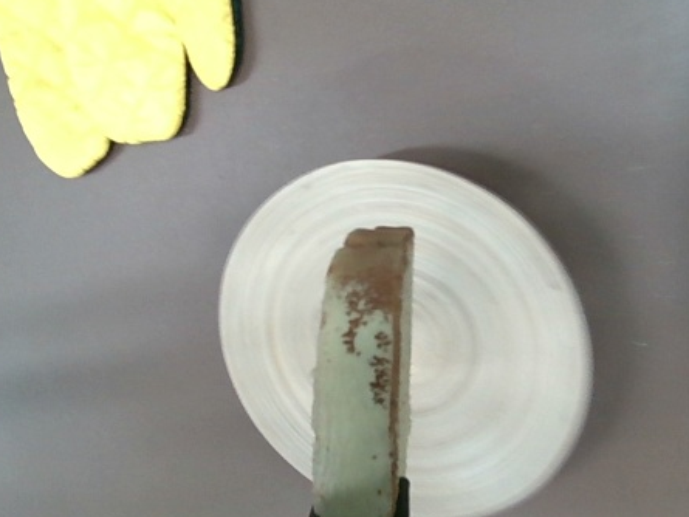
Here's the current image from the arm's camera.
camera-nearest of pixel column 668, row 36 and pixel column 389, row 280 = Pixel column 389, row 280.
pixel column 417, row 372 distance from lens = 19.1 inches.
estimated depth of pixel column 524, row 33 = 15.8 inches.
